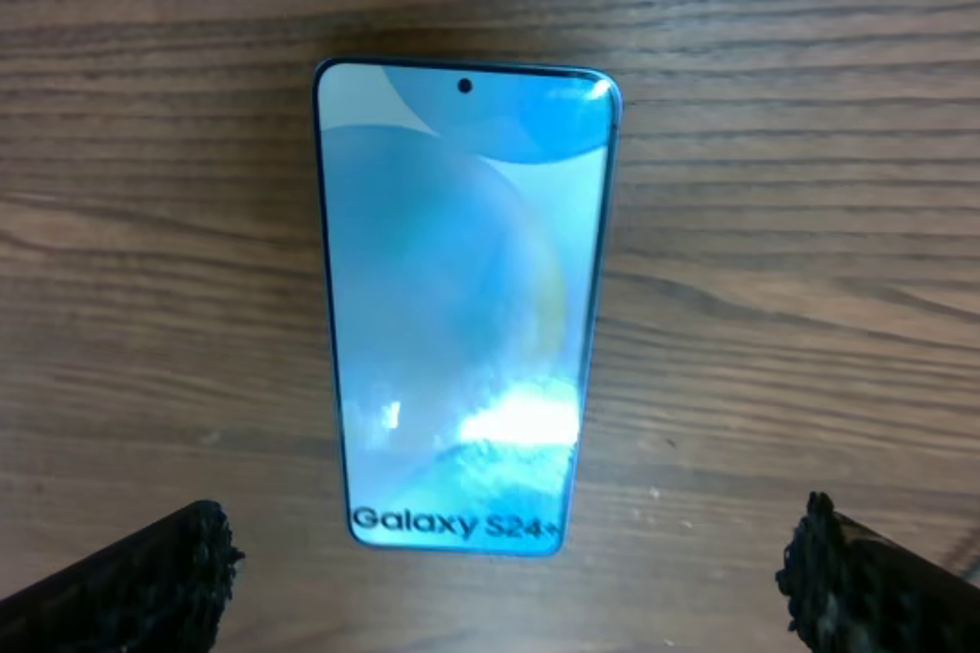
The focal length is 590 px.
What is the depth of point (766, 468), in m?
0.202
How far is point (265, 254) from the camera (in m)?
0.169
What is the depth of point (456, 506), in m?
0.198
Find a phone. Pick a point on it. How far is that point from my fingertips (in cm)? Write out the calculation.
Where the fingertips would meet: pixel (515, 536), depth ≈ 9.5 cm
Phone: pixel (469, 146), depth ≈ 14.7 cm
Forward = object depth - fingertip depth = 14.7 - 9.5 = 5.2 cm
Right of the fingertips ≈ -1.2 cm
Down from the fingertips ≈ -7.9 cm
Straight-line distance = √(forward² + right² + down²) = √(5.2² + (-1.2)² + (-7.9)²) = 9.5 cm
